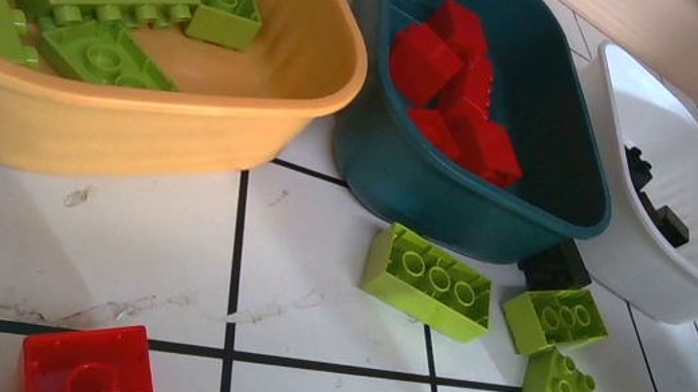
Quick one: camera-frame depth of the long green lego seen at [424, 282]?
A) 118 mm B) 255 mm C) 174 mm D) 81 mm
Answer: B)
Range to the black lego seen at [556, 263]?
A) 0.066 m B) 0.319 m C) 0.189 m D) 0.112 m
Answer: B)
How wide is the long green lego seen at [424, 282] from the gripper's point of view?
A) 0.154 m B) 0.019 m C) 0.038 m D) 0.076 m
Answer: C)
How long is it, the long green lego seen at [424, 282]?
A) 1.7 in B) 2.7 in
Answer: B)
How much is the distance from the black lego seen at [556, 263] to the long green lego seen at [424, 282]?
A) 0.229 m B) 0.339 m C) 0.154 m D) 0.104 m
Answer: D)
